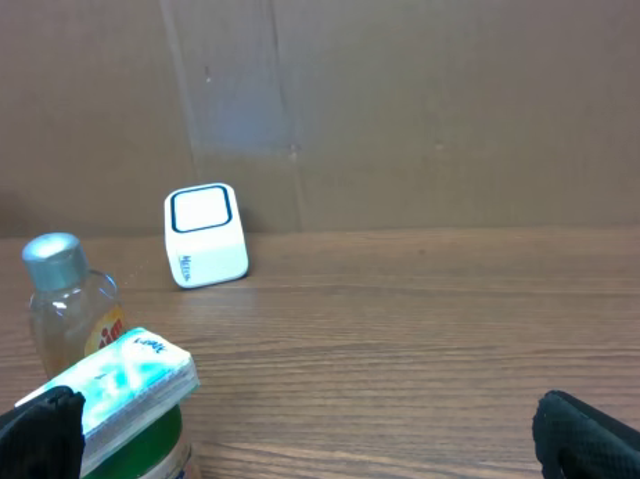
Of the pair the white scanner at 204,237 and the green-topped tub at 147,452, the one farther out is the white scanner.
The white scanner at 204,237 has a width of 8.8 centimetres.
